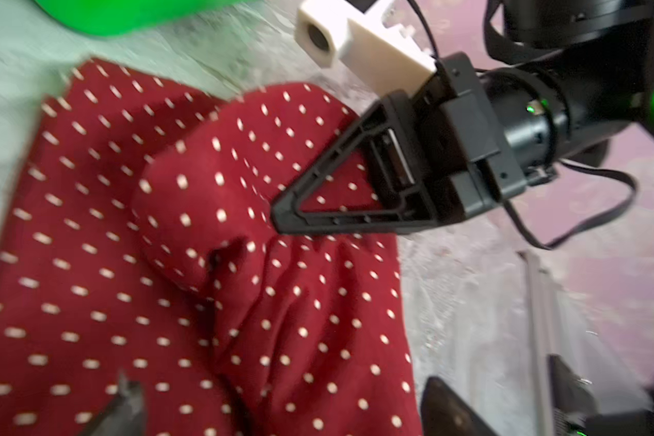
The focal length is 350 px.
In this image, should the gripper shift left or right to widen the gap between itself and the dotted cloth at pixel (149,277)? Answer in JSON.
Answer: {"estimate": "right"}
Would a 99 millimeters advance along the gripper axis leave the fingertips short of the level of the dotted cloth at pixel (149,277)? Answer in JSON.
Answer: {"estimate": false}
